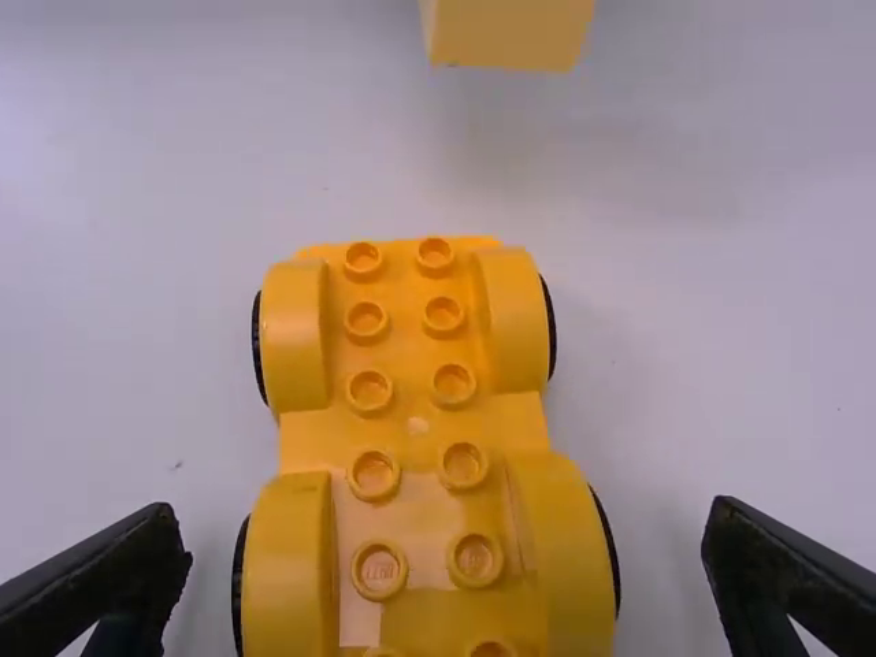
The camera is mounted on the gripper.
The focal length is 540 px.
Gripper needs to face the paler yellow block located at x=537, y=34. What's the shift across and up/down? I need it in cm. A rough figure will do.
2 centimetres right, then 8 centimetres up
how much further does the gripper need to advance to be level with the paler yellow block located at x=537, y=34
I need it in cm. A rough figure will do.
6 centimetres
